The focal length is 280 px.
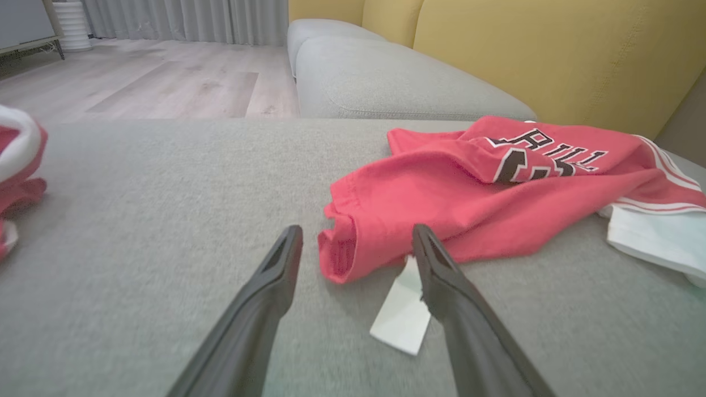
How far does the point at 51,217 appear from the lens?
177 mm

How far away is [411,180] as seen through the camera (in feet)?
0.651

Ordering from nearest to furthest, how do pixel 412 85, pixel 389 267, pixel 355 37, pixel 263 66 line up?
pixel 389 267 < pixel 412 85 < pixel 355 37 < pixel 263 66

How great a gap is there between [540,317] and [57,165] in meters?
0.383

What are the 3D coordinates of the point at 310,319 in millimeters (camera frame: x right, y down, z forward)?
(-21, 62, 138)

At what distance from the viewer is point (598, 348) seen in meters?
0.142

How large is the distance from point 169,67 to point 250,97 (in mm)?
916

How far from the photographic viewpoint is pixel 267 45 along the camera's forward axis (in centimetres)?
323.9

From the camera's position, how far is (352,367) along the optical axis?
12.4 cm

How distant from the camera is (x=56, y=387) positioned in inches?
4.11

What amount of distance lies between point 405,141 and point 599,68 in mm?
643

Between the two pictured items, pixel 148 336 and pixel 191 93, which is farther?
pixel 191 93

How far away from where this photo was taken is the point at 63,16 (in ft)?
6.911

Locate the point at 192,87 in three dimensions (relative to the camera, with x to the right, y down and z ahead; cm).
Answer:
(-96.8, -67.0, 168.6)

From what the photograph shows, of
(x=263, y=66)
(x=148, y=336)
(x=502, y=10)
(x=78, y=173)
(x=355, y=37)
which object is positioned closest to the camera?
(x=148, y=336)

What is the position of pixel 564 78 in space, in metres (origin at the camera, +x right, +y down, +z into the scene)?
(0.520, -0.297, 0.672)

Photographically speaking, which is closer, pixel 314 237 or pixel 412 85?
pixel 314 237

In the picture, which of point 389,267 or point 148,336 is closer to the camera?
point 148,336

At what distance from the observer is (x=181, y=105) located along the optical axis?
56.27 inches

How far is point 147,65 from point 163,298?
2588 millimetres

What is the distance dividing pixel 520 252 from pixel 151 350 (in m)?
0.217

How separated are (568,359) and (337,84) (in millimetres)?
658

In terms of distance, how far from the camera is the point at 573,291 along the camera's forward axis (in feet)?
0.549
